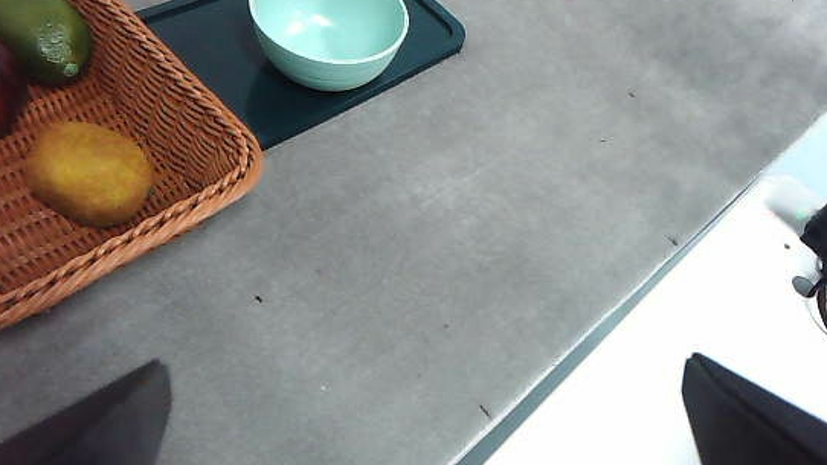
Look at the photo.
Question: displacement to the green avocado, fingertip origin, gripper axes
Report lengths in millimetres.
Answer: 259 millimetres to the left, then 30 millimetres up, then 359 millimetres forward.

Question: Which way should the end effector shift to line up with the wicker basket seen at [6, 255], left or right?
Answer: Left.

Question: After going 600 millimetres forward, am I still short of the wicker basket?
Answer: No.

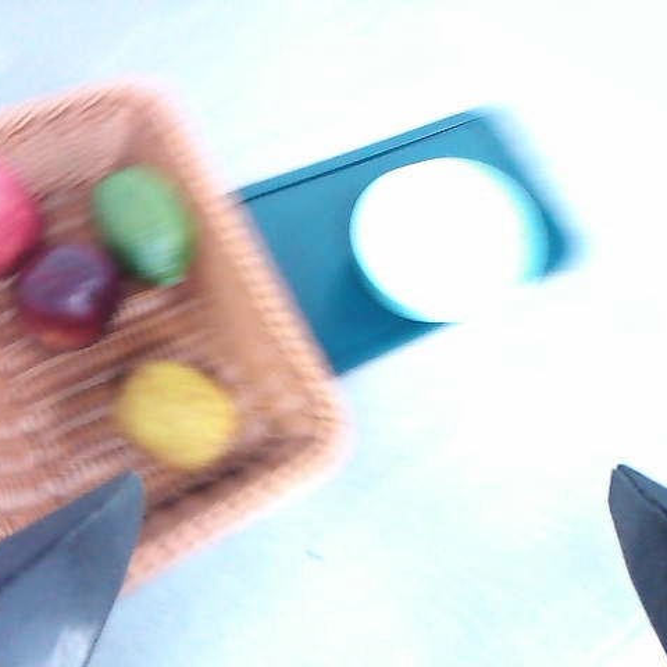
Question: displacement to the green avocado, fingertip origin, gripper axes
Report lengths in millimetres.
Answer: 142 millimetres to the left, then 1 millimetre up, then 274 millimetres forward.

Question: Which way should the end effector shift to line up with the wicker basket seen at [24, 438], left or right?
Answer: Left.

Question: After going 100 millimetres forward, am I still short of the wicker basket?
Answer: Yes.

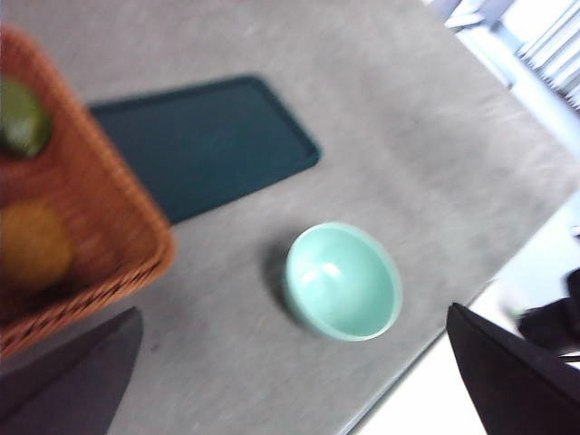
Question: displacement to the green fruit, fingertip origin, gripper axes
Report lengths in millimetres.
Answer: 227 millimetres to the left, then 25 millimetres up, then 244 millimetres forward.

